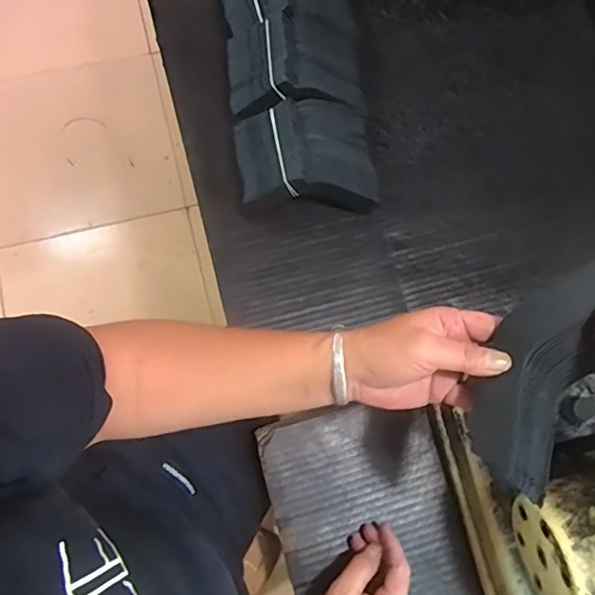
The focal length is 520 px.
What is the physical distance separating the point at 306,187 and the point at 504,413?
313mm

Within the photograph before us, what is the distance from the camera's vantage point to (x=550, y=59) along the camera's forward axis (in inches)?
26.34

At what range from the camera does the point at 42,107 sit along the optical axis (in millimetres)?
1399

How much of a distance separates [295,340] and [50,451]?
0.17 metres

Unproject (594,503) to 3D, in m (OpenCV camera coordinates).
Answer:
(0.207, 0.144, 0.364)

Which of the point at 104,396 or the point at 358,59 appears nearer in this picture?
the point at 104,396

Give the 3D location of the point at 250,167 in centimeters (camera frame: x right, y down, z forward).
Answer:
(-5.2, -14.1, 56.7)

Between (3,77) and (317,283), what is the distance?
132.9 cm

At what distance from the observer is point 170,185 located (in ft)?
4.57

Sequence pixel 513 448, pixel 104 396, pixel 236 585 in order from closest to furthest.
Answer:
pixel 513 448, pixel 104 396, pixel 236 585

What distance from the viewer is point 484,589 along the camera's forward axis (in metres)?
0.50

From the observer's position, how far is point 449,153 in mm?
640

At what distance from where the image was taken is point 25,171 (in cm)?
137.5

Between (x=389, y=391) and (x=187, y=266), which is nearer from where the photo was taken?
(x=389, y=391)

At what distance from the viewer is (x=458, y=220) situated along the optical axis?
2.027 ft

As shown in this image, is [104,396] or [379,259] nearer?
[104,396]

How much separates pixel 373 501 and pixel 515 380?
0.25 meters

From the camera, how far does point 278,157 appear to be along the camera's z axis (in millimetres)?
546

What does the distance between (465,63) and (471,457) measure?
1.583ft

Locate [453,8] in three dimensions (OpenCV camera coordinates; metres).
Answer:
(0.207, -0.383, 0.691)

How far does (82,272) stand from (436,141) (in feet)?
3.46

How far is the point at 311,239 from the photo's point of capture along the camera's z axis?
60.1cm

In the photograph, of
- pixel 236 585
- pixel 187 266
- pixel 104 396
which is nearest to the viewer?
pixel 104 396
